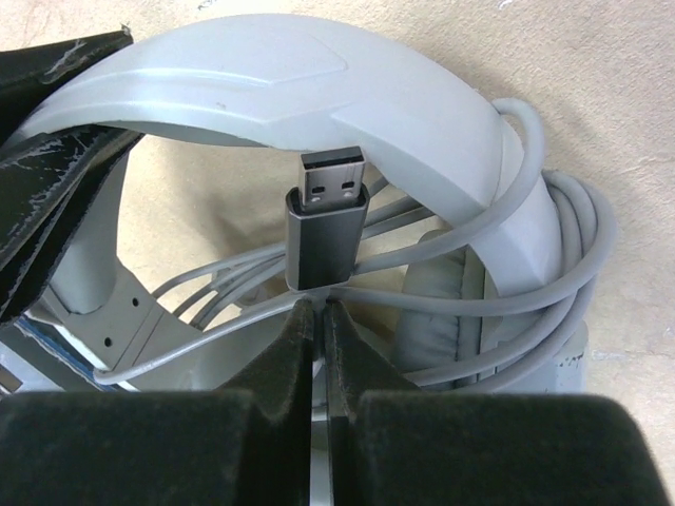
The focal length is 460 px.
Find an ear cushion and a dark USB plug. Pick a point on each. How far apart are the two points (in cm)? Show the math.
Ear cushion: pixel (436, 339), depth: about 12.2 cm
Dark USB plug: pixel (327, 202), depth: about 9.5 cm
Gap across the image: about 4.4 cm
Depth gap = 12.2 - 9.5 = 2.7 cm
Total distance = sqrt(gap across the image^2 + depth gap^2) = sqrt(4.4^2 + 2.7^2) = 5.2 cm
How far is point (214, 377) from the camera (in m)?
0.193
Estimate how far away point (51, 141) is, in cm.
9.5
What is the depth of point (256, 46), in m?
0.091
